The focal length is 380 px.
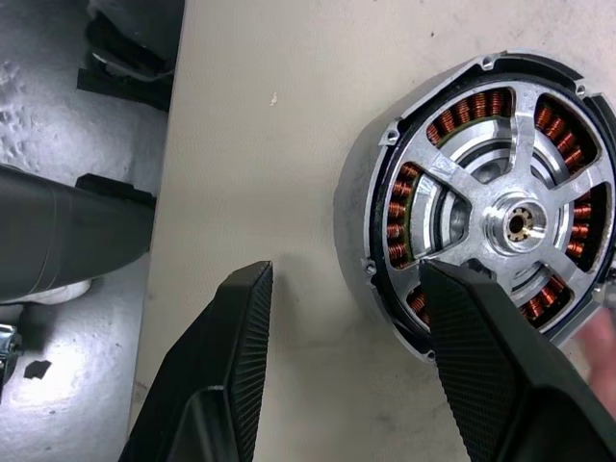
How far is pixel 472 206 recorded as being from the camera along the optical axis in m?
0.106

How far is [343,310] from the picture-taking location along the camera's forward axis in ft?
0.403

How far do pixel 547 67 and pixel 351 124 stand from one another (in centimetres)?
5.7

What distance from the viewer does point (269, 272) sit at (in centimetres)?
11.0

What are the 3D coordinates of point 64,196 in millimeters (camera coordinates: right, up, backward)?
(-156, 23, -245)

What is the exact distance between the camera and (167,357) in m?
0.066

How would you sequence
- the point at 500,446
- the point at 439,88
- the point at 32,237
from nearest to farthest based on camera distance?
1. the point at 500,446
2. the point at 439,88
3. the point at 32,237

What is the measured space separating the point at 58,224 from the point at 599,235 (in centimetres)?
27.2

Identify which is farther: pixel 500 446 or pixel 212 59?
pixel 212 59

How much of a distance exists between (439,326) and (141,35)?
37.8 cm

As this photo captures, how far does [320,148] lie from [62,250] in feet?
0.669

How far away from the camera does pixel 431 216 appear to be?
4.38 inches

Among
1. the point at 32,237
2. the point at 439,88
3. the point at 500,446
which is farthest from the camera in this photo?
the point at 32,237

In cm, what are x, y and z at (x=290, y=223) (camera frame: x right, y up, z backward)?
(-0.4, 0.2, -11.7)

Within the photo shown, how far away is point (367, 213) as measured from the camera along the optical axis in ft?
0.350

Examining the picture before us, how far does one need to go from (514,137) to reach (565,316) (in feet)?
0.189

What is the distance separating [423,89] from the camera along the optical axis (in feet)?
0.366

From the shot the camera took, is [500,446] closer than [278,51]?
Yes

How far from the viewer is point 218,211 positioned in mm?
113

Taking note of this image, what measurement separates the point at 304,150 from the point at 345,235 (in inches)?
1.14

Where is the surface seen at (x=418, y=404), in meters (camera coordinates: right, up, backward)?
(0.041, -0.062, -0.136)

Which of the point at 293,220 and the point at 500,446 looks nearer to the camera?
the point at 500,446

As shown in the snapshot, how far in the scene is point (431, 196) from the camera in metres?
0.110
